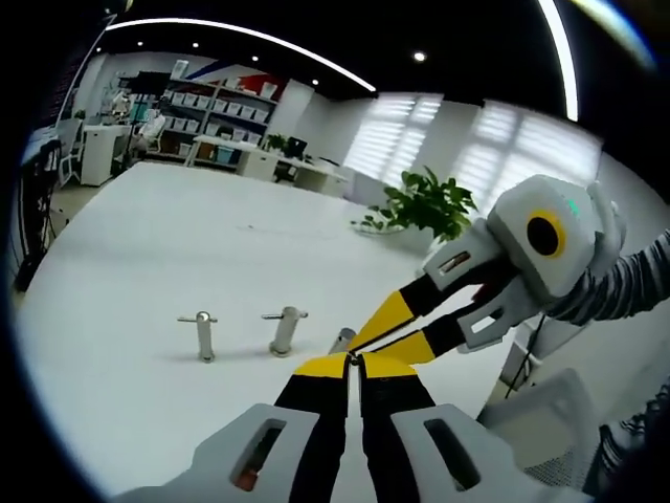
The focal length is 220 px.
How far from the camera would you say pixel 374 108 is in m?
3.807

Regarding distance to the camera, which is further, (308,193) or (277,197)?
(308,193)

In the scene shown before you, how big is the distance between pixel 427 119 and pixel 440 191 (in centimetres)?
286.2

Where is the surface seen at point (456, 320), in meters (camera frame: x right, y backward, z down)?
(0.067, -0.122, 0.039)

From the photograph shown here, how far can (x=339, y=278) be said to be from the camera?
1.544 feet

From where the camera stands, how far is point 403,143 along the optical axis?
318.3 centimetres

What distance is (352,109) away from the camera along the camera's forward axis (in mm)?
4304

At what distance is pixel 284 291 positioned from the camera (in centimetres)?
35.0

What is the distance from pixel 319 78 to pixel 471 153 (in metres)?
4.150

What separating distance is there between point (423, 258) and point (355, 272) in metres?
0.496

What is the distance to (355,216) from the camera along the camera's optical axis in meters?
1.081

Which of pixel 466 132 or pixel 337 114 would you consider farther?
pixel 337 114

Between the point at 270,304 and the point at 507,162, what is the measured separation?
2838 millimetres

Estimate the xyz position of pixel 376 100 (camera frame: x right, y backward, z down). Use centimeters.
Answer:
(56.8, -378.4, -326.4)

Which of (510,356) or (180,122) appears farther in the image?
(180,122)

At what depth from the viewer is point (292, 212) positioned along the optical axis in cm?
74.7

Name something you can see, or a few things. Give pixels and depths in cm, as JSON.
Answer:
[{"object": "cotter pin", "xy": [199, 319], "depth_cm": 15.9}]

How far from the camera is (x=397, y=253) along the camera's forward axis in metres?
0.811
